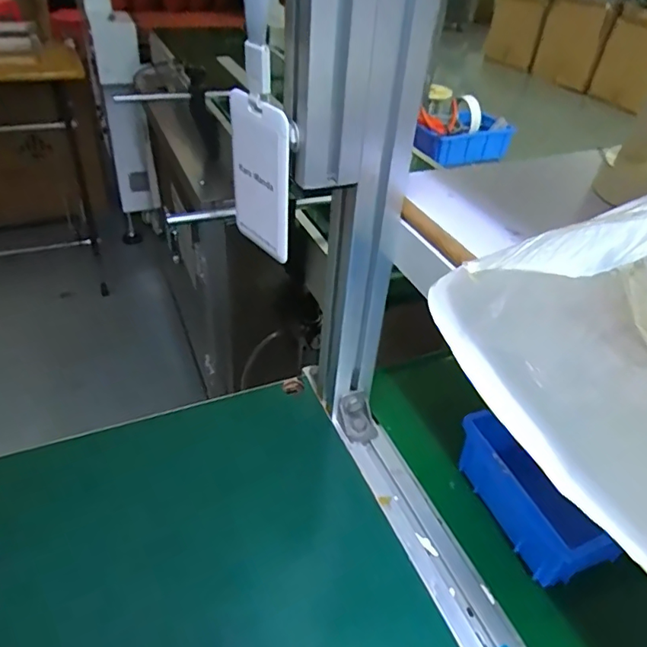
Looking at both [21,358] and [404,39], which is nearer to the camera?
[404,39]

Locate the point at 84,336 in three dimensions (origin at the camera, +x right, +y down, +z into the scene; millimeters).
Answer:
(-754, 42, 1661)

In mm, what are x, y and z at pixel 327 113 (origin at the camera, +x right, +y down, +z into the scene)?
(3, -130, 325)

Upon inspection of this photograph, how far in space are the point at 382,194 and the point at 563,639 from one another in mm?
458

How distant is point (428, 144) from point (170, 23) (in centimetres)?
68.3

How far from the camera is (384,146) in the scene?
0.356 meters

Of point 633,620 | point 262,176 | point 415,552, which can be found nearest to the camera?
point 262,176

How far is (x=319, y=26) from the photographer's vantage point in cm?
29.2

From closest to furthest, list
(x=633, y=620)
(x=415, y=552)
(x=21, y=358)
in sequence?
(x=415, y=552), (x=633, y=620), (x=21, y=358)

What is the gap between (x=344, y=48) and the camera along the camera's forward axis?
1.000ft

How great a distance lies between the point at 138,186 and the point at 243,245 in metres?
1.087

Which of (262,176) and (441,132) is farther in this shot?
(441,132)

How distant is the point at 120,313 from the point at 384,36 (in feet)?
5.125

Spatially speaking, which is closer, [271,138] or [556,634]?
[271,138]

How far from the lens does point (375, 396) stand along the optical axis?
64.2 cm

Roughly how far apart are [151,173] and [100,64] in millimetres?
350

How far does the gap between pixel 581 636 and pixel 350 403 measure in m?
0.317

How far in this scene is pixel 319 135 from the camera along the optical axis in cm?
33.2

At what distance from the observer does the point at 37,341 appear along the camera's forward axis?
1657mm

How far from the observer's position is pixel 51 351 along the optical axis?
168.3cm

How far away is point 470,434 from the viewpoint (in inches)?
18.17

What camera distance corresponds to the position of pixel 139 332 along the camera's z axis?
173.1cm

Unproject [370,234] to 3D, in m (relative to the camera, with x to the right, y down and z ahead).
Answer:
(0.036, -0.069, 0.404)
